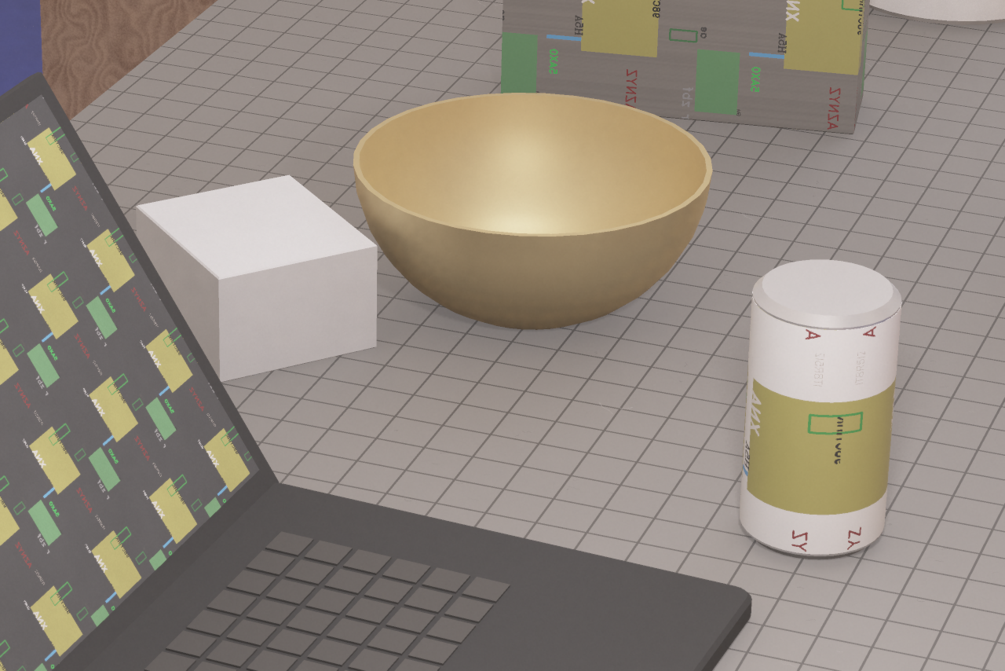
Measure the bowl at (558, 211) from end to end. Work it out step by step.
Actual size ≈ 17.0 cm
Edge pixels: (363, 211), (703, 211)
Size in the image = 703 - 363 = 340 px
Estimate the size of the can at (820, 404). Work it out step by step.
Actual size ≈ 13.4 cm
Edge pixels: (811, 559), (829, 260)
Size in the image = sqrt((829 - 811)^2 + (559 - 260)^2) = 300 px
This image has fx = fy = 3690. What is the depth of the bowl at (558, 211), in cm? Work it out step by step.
Depth = focal length * actual size / size in the image = 3690 * 17.0 / 340 = 184.5 cm
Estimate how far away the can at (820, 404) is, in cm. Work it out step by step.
Depth = focal length * actual size / size in the image = 3690 * 13.4 / 300 = 164.8 cm
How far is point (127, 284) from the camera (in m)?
1.649
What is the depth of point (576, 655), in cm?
155.8
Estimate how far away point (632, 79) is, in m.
2.111
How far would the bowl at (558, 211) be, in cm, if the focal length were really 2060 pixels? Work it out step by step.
Depth = focal length * actual size / size in the image = 2060 * 17.0 / 340 = 103.0 cm
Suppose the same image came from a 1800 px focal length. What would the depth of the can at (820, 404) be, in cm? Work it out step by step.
Depth = focal length * actual size / size in the image = 1800 * 13.4 / 300 = 80.4 cm
